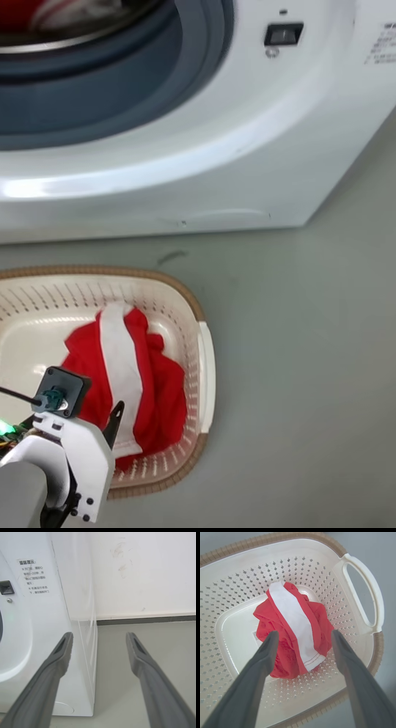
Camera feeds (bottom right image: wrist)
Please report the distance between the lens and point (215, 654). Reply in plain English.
From the lens, point (215, 654) is about 27.3cm away.
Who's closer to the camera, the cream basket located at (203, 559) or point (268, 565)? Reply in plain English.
Weighing the cream basket located at (203, 559) against point (268, 565) for camera distance, the nearer is the cream basket located at (203, 559).
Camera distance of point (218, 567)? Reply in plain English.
From the lens, point (218, 567) is about 20.2cm away.
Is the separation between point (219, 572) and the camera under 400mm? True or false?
true
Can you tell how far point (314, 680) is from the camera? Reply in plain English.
Point (314, 680) is at a depth of 24.4cm.
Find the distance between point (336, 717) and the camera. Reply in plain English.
The estimated depth of point (336, 717) from the camera is 34.1cm.
